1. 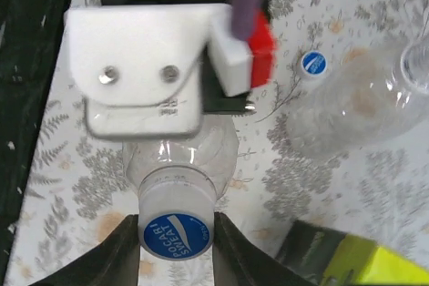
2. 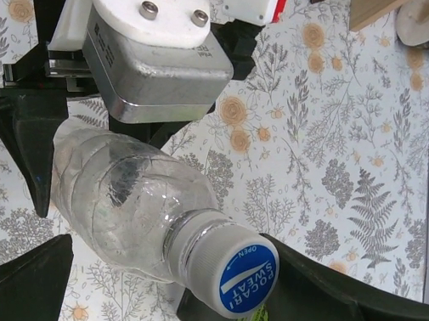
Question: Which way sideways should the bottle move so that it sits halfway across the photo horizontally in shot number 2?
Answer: right

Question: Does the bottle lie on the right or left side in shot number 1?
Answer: right

